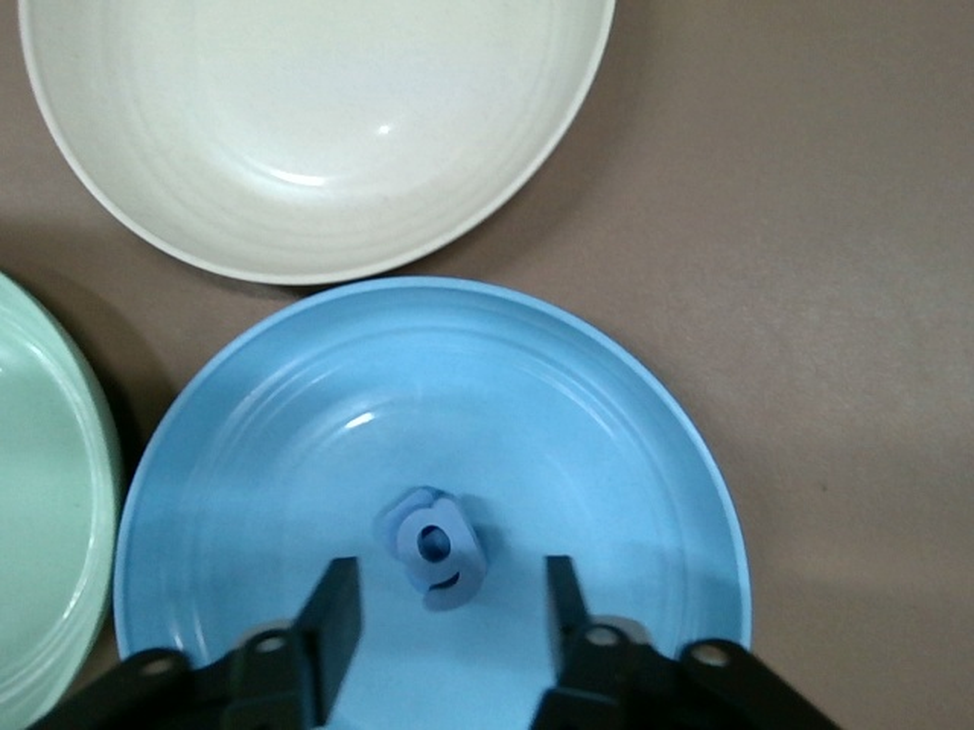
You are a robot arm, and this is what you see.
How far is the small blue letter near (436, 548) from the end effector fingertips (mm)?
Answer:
28
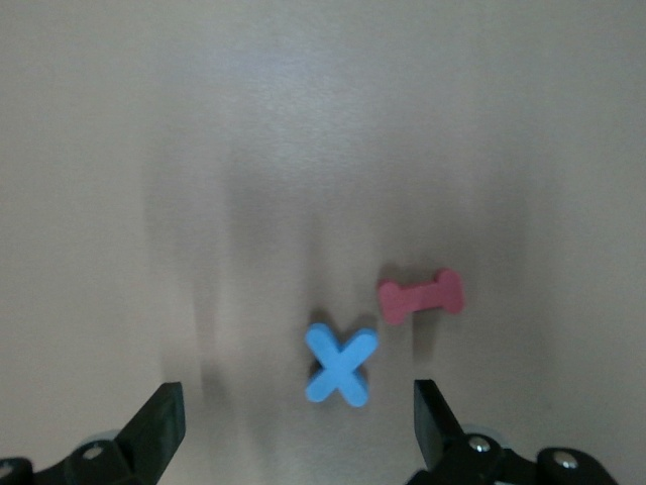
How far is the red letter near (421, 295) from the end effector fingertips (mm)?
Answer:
63
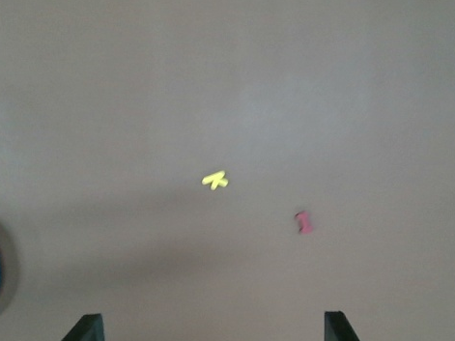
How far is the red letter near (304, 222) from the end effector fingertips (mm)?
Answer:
418
